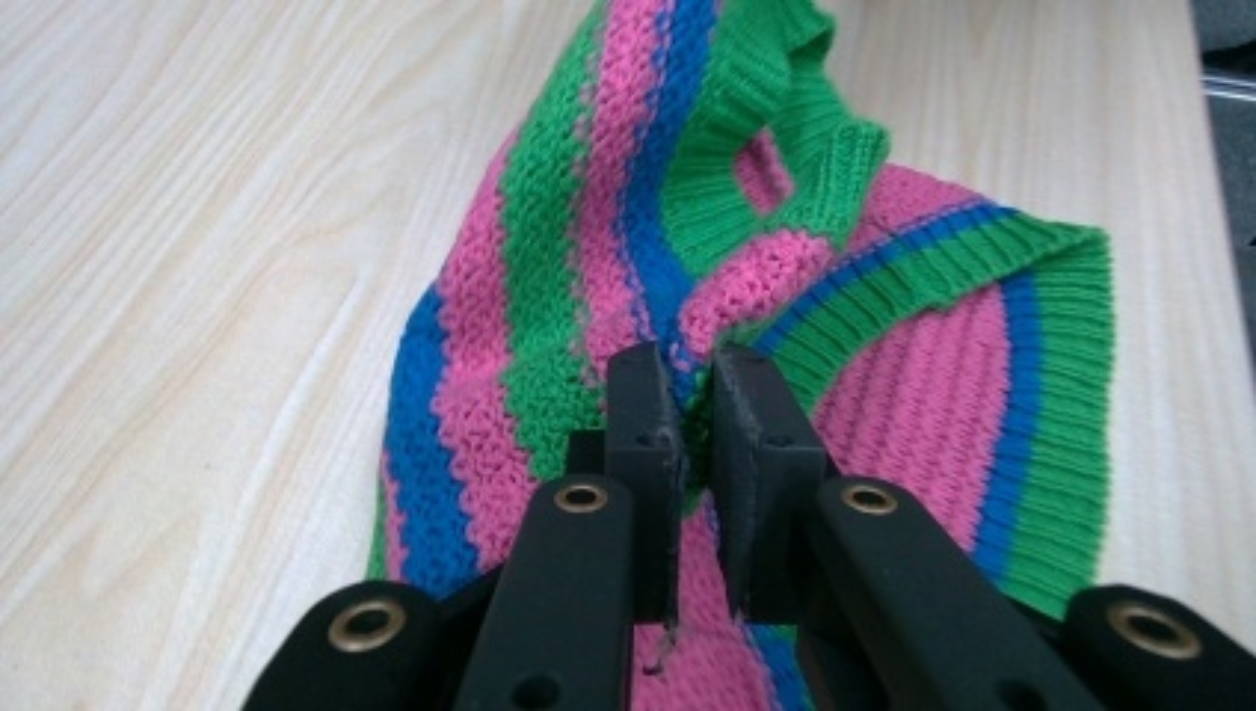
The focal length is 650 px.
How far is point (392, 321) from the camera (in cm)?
17.4
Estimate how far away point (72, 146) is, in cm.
21.2
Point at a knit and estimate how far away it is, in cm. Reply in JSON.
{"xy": [694, 214], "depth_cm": 14.1}
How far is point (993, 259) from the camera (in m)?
0.16
